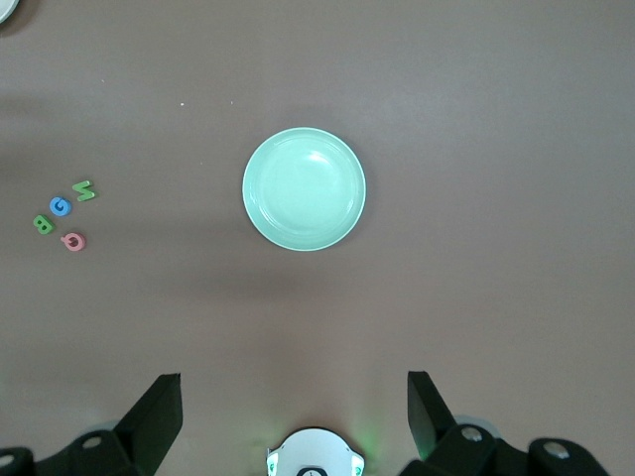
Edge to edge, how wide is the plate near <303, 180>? 19.8 cm
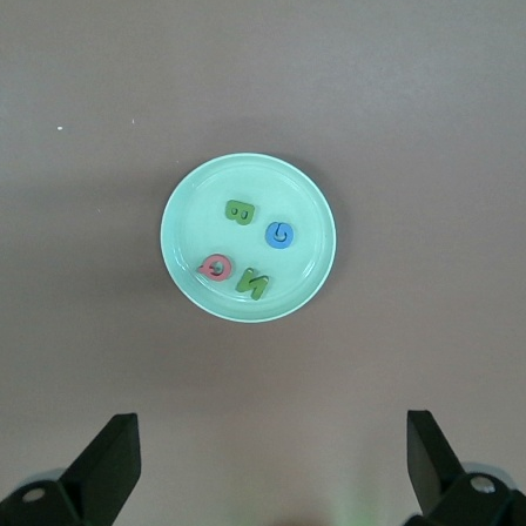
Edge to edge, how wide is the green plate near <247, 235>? 19.6 cm
